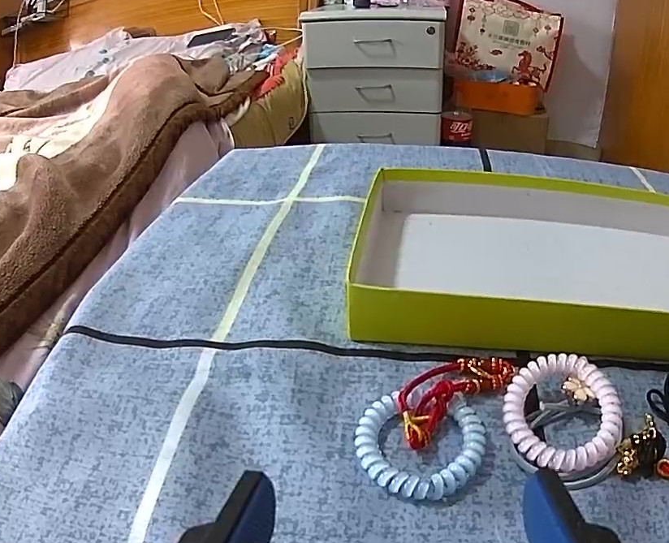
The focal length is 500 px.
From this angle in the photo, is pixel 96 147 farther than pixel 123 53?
No

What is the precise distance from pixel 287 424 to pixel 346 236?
16.0cm

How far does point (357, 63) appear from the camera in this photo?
1.32 meters

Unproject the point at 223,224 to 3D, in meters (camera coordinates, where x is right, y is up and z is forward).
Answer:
(-0.083, 0.036, 0.366)

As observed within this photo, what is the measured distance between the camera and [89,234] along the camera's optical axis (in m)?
0.59

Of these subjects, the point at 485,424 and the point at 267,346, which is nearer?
the point at 485,424

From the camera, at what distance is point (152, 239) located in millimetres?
355

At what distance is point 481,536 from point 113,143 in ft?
2.68

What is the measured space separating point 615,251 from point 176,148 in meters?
0.67

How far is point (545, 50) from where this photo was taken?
145.0cm

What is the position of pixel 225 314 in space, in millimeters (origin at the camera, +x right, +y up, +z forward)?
(-61, -23, 275)

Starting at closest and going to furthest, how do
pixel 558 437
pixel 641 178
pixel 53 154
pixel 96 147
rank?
pixel 558 437 → pixel 641 178 → pixel 96 147 → pixel 53 154

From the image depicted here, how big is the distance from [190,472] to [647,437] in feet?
0.62

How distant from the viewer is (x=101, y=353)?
0.25 meters

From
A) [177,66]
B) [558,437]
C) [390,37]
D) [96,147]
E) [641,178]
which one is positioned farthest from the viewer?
[390,37]

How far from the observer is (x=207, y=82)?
1.24m

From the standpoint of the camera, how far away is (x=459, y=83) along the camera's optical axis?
152.3 cm

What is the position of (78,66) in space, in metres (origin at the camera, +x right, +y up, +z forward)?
(-0.951, 0.783, 1.561)

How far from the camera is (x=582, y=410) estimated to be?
0.642 ft

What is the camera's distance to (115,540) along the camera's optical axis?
160 millimetres

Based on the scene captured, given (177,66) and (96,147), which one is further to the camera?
(177,66)

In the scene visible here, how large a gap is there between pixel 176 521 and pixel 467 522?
111 millimetres

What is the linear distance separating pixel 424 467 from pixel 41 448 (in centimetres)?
17.8
